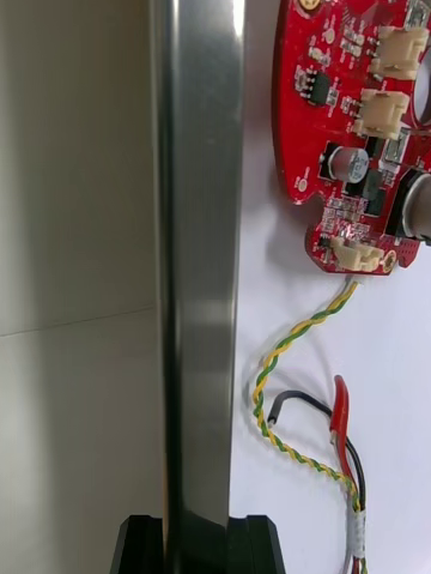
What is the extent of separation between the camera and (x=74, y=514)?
5.05 inches

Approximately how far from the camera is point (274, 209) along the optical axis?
0.427 ft

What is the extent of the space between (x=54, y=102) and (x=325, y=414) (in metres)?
0.14

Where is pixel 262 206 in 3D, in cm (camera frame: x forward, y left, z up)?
(12.8, -1.3, 2.1)

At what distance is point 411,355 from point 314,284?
0.217 feet

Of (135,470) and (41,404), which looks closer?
(41,404)

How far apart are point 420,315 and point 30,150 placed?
14.9 centimetres

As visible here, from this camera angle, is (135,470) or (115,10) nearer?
(115,10)

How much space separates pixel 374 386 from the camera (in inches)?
7.12

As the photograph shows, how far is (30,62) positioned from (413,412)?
0.19m

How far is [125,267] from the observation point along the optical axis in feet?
0.37

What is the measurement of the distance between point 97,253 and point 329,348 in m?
0.09

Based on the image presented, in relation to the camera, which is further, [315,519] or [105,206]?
[315,519]

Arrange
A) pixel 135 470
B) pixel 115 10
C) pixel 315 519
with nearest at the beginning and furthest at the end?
1. pixel 115 10
2. pixel 135 470
3. pixel 315 519

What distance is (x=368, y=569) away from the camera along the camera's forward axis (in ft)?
0.76

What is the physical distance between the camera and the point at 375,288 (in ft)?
0.53

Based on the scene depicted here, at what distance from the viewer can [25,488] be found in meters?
0.12

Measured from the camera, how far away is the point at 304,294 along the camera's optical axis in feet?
0.48

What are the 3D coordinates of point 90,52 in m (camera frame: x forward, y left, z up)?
(0.094, 0.025, 0.047)

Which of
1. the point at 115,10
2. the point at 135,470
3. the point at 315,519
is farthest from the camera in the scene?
the point at 315,519

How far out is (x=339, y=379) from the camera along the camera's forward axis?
0.551ft

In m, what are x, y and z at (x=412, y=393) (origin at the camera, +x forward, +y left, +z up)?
(0.196, -0.081, -0.044)

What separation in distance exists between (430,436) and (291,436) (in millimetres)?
88
